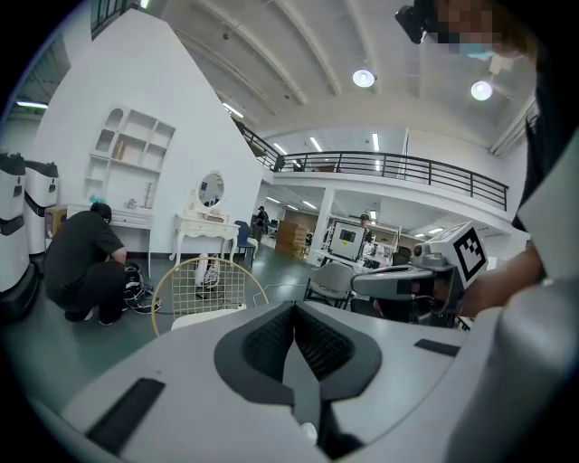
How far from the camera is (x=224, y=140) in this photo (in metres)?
1.97

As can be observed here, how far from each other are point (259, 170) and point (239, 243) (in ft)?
5.30

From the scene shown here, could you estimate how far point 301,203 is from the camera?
6.71m

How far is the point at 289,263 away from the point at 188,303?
101.85 inches

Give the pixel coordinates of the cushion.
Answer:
(205, 316)

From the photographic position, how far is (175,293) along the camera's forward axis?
3.696 ft

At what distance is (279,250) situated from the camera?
471.6 cm

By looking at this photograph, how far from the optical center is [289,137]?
20.592 ft

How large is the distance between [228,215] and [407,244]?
8.25m

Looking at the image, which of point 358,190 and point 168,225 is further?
point 358,190

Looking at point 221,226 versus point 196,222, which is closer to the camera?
point 196,222

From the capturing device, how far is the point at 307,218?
7026mm

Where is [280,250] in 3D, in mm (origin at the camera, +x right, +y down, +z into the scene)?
(-371, 597, 4689)

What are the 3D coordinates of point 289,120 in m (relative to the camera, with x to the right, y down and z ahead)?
(-0.073, -4.909, 4.988)

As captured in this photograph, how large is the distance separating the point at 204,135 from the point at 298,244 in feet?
12.74

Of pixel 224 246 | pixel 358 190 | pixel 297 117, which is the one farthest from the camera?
pixel 297 117

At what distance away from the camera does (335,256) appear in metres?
1.76

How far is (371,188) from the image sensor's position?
3.11 m
